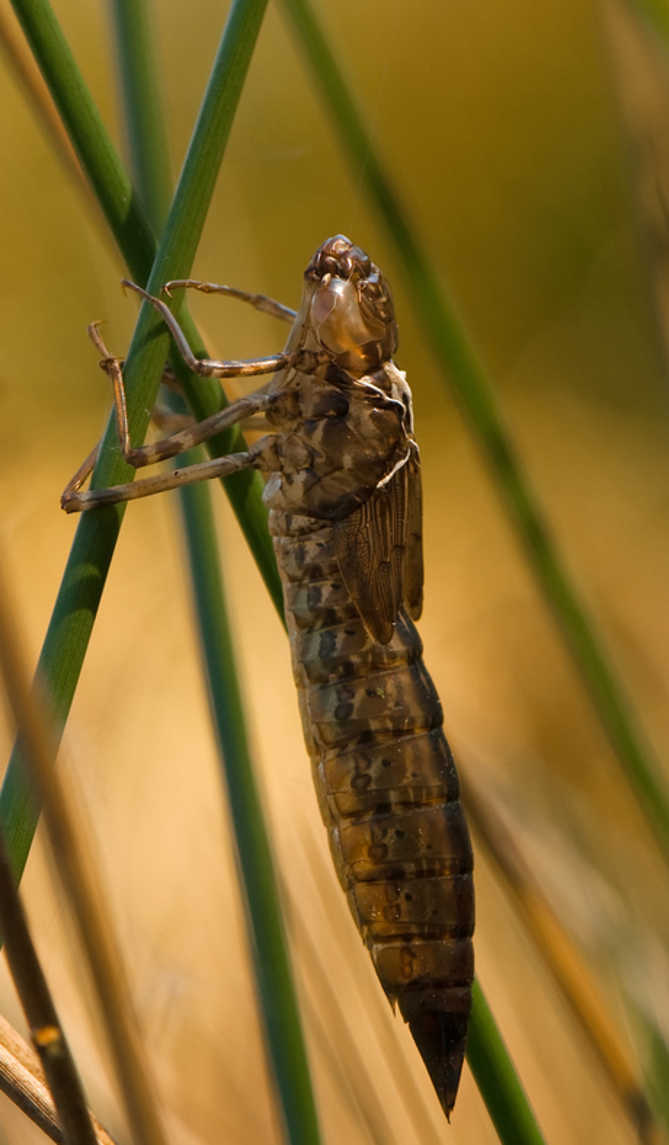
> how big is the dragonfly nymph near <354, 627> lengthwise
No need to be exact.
4 cm.
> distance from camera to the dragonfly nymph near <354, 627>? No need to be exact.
6 cm.
